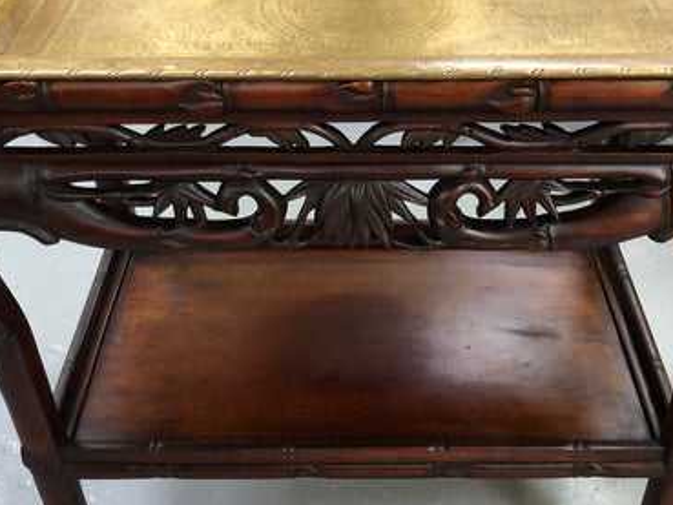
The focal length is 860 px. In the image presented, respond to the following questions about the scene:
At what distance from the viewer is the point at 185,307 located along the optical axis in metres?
1.46

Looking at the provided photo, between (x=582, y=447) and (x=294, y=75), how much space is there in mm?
665

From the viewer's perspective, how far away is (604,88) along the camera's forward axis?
32.1 inches

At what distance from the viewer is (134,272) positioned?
152 centimetres

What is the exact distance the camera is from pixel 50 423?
1155 millimetres

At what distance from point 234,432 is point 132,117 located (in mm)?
525

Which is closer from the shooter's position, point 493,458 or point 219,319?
point 493,458

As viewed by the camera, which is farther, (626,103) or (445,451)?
(445,451)

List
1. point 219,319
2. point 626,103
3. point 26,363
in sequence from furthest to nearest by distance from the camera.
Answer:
point 219,319, point 26,363, point 626,103

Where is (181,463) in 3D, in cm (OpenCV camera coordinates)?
(-21, 29, 118)

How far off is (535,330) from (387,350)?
0.24 meters

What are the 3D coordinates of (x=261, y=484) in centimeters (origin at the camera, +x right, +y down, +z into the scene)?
(-13, 41, 153)

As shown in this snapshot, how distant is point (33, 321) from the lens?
1841mm

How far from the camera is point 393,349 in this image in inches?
53.8

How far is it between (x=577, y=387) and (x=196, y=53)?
0.72 meters

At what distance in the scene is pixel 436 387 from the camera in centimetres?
128

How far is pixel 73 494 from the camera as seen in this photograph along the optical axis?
1.25 meters

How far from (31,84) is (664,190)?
2.12 ft

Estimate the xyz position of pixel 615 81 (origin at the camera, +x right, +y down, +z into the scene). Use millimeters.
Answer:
(266, -164, 812)

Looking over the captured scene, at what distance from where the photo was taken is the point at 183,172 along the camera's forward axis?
0.91 meters

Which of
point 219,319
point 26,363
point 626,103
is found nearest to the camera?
point 626,103

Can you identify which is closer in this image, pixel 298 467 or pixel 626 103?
pixel 626 103

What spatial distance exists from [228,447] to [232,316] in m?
0.31
